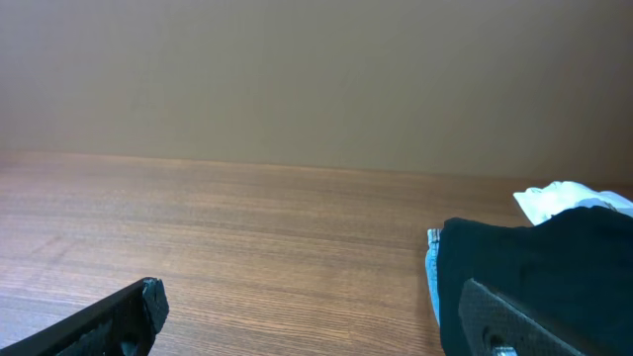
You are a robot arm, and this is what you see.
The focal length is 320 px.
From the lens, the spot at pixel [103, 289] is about 34.7 cm away.
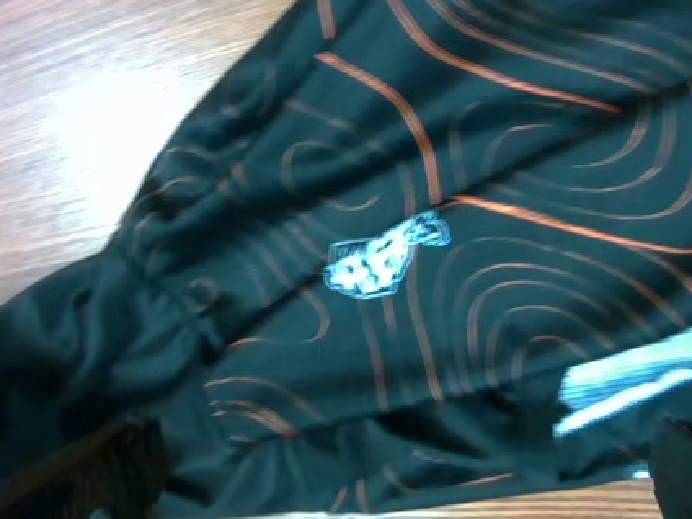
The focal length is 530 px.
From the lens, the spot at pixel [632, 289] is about 19.7 cm away.
